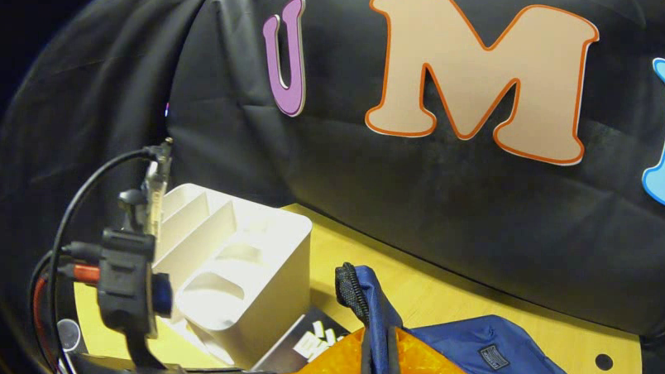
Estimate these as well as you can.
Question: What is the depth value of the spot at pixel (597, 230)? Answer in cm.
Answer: 27.9 cm

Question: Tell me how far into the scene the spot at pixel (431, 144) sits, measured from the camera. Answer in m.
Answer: 0.435 m

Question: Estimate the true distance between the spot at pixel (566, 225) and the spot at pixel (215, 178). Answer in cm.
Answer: 102.2 cm

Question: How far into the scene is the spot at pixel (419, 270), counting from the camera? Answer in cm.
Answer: 57.3 cm

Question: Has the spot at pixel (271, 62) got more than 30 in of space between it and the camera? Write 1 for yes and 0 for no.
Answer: 0

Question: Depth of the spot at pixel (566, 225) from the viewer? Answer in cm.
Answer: 32.0 cm

